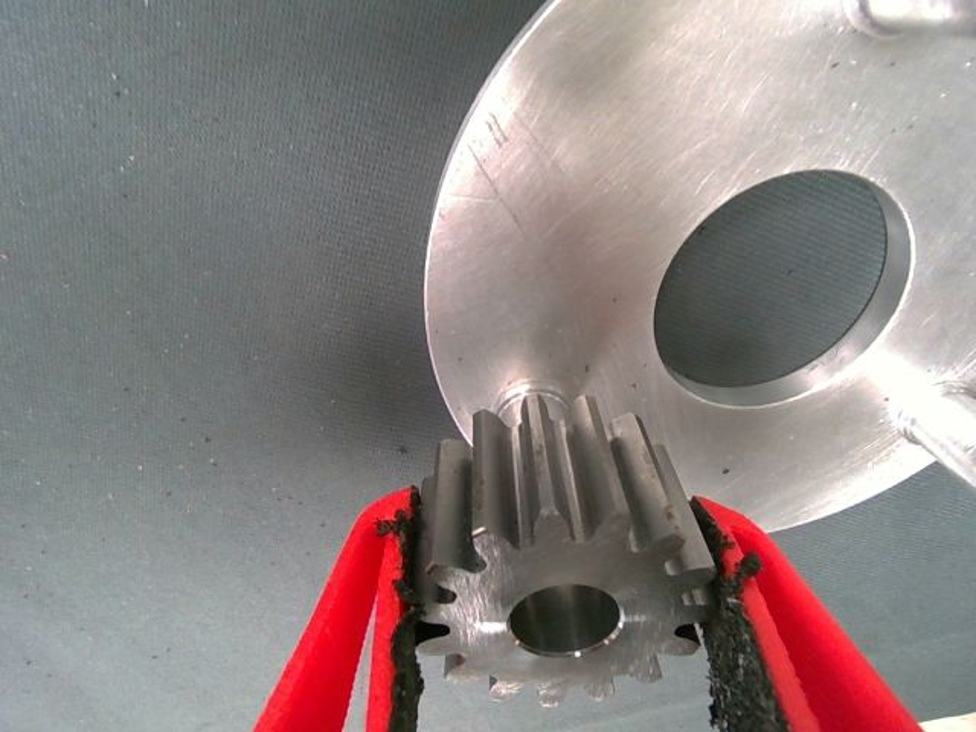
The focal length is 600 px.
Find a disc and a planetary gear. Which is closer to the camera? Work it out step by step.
Disc: pixel (610, 212), depth ~ 10.3 cm
Planetary gear: pixel (557, 557), depth ~ 7.4 cm
Comparison: 7.4 < 10.3
Answer: planetary gear
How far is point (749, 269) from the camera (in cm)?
11.7
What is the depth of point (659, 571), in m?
0.076
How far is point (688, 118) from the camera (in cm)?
9.6
